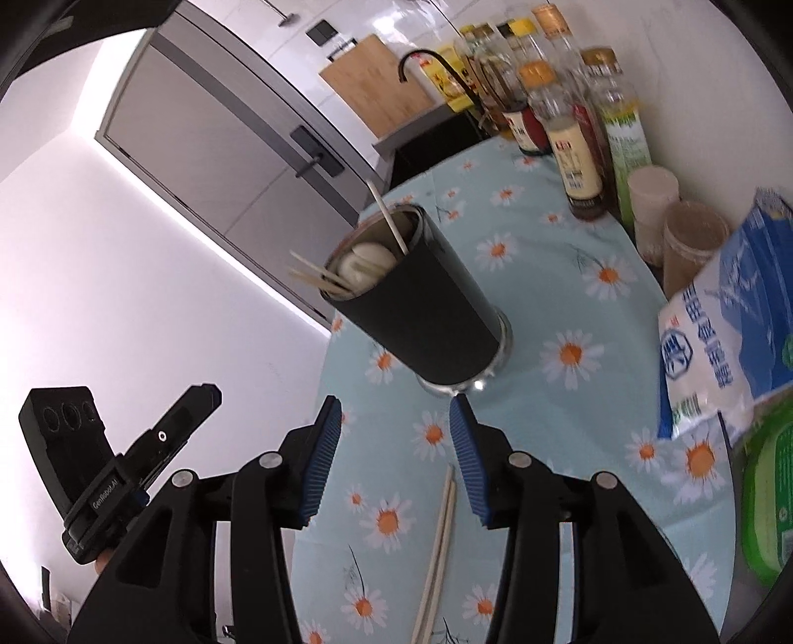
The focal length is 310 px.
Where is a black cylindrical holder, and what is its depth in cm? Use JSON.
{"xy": [427, 311], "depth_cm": 22.6}
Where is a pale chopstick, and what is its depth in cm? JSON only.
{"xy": [331, 276], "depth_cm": 25.5}
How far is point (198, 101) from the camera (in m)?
0.823
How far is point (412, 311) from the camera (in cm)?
22.1
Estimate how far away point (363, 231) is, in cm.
27.3
